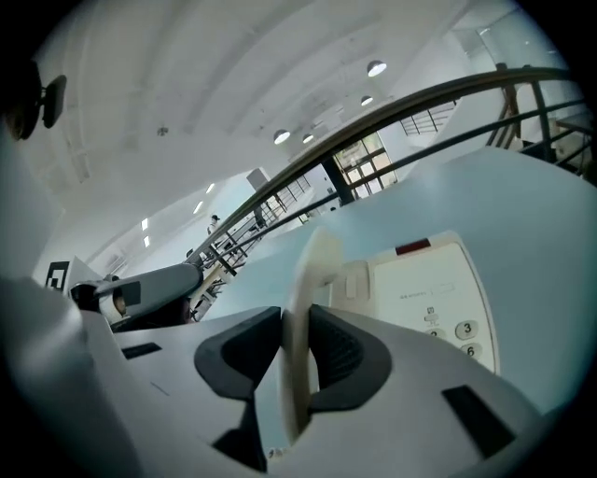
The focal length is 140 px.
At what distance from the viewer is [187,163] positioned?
276.9 centimetres

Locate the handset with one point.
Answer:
(314, 272)

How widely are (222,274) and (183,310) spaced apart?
4.099 feet

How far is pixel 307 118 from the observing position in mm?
4719

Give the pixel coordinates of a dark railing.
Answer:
(392, 121)

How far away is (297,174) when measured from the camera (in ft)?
2.196

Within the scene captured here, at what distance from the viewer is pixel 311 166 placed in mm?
627

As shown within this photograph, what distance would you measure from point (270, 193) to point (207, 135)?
13.850 feet

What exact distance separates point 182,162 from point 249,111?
7.921 feet

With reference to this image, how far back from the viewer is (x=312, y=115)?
462.7 cm

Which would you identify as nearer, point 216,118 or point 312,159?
point 312,159

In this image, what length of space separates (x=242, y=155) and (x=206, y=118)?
1.762 meters

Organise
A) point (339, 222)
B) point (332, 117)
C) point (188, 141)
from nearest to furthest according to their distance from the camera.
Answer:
point (339, 222) < point (188, 141) < point (332, 117)

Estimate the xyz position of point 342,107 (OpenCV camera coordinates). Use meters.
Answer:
(1.701, -5.000, 4.210)

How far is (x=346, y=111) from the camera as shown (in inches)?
170.32

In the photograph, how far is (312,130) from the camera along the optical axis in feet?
16.969

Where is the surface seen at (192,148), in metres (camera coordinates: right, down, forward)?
(-2.769, -2.290, 2.807)

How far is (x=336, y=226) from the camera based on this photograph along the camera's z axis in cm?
51.4
